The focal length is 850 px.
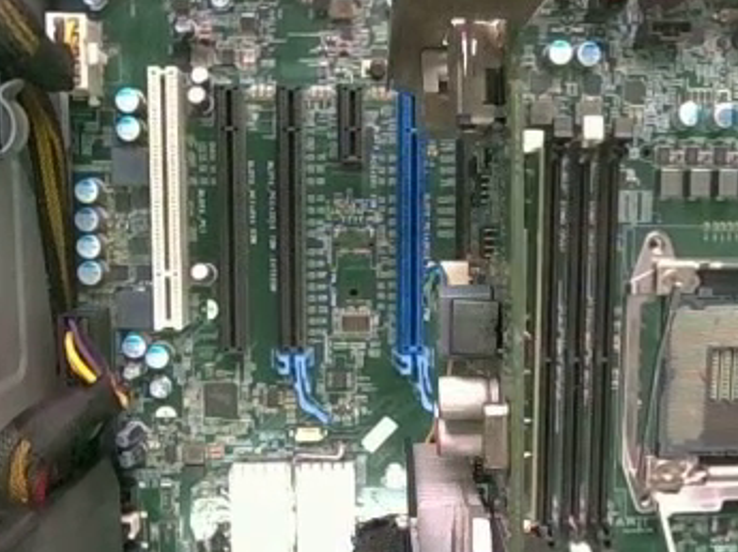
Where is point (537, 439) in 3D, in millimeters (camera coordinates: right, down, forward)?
(60, 58, 296)

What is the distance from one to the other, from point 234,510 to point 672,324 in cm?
16.8

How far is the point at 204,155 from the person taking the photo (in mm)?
289

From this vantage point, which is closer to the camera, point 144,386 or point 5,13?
point 5,13

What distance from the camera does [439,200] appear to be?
29.0 centimetres

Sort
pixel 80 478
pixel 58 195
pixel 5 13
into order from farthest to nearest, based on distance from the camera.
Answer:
pixel 58 195 → pixel 80 478 → pixel 5 13

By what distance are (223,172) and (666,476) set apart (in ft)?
0.62

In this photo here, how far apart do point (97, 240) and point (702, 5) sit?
221 millimetres

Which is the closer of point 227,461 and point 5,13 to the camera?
point 5,13

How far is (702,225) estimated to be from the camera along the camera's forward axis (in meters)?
0.29

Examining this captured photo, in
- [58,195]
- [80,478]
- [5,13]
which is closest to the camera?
[5,13]

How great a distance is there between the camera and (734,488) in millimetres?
293

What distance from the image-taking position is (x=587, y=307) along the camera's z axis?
295 millimetres

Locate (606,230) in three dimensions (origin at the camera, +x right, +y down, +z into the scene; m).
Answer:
(0.083, -0.016, 0.291)

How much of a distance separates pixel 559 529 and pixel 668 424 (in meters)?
0.06

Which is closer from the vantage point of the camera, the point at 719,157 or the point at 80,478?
the point at 80,478

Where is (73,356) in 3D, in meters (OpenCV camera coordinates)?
(-0.091, 0.025, 0.262)

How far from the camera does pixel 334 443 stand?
0.30m

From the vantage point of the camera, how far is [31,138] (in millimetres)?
268

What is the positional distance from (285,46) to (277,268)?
0.07m

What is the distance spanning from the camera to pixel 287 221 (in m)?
0.29

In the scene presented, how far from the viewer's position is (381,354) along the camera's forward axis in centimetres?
29.6

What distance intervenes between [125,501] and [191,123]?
134 mm
